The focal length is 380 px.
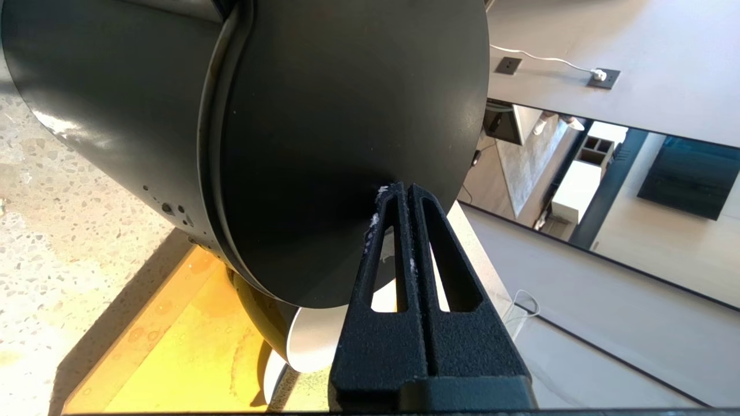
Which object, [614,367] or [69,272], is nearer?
[69,272]

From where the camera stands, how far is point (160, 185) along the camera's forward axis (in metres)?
0.112

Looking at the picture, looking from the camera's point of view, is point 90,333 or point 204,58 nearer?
point 204,58

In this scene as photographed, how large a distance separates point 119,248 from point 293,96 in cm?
22.8

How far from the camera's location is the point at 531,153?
333.4 centimetres

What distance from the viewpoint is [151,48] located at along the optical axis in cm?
9.6

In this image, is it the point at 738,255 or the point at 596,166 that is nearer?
the point at 738,255

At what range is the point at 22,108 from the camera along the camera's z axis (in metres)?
0.191

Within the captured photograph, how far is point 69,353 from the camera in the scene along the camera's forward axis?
0.250m

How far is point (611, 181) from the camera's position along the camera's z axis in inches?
151.97

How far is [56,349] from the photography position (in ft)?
0.795

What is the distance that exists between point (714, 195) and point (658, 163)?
0.542m

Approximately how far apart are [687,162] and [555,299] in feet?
11.701

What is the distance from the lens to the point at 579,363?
108.8 centimetres

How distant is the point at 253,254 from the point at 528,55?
1895 millimetres

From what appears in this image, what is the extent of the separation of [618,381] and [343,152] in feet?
4.131

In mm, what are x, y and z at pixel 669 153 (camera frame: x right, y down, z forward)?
(3016, -589, 3731)

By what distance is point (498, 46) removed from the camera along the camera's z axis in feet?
5.860

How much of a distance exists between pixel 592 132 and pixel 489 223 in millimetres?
3421

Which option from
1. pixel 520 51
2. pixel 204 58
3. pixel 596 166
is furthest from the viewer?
pixel 596 166

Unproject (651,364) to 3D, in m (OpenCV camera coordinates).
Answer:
(0.773, 0.422, 1.018)

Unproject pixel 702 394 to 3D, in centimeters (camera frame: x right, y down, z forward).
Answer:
(84.8, 46.9, 94.9)

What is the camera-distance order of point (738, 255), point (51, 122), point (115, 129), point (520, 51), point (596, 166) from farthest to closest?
point (596, 166) > point (738, 255) > point (520, 51) > point (51, 122) > point (115, 129)
